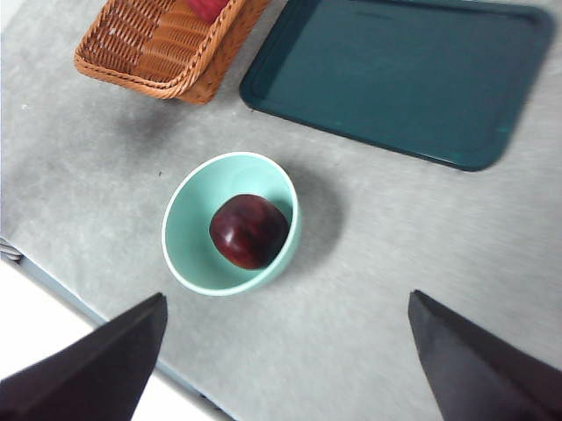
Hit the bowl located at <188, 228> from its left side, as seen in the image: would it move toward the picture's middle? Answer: Yes.
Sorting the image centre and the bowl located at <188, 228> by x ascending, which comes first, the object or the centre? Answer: The object.
